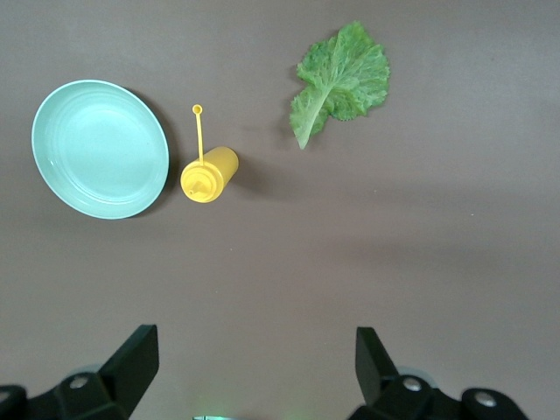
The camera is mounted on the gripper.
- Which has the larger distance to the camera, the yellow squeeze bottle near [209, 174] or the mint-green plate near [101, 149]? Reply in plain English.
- Comparing the yellow squeeze bottle near [209, 174] with the mint-green plate near [101, 149], the object at greater depth is the mint-green plate.
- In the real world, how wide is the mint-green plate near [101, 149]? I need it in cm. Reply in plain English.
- Edge to edge, the mint-green plate near [101, 149] spans 20.1 centimetres.
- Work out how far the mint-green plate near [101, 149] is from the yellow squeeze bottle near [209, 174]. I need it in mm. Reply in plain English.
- A straight line from the mint-green plate near [101, 149] to the yellow squeeze bottle near [209, 174] would be 243 millimetres long.
